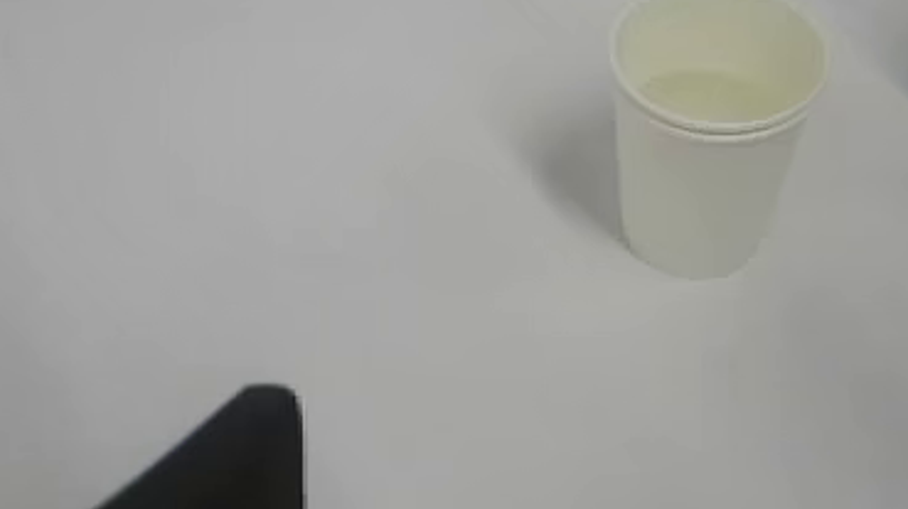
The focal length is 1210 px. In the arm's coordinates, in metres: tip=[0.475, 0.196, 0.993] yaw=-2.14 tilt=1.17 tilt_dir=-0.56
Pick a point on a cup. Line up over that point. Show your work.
Cup: pixel (714, 131)
Spot straight below the gripper: below the image
Error right in the image ≈ 0.027 m
Error up in the image ≈ 0.200 m
Image right, in the arm's axes = (cos(yaw), sin(yaw)) = (cos(-2.14), sin(-2.14)) = (-0.539, -0.842)
Image up, in the arm's axes = (-sin(yaw), cos(yaw)) = (0.842, -0.539)
Move = error right × image right + error up × image up = 0.027 × (-0.539, -0.842) + 0.200 × (0.842, -0.539) = (0.154, -0.131) m
Target = tip + move = (0.475, 0.196) + (0.154, -0.131) = (0.629, 0.065) m
Distance to move = √(0.154² + (-0.131)²) = 0.202 m
Lined up already (within 0.02 m)? 0.202 ≥ 0.02, so no
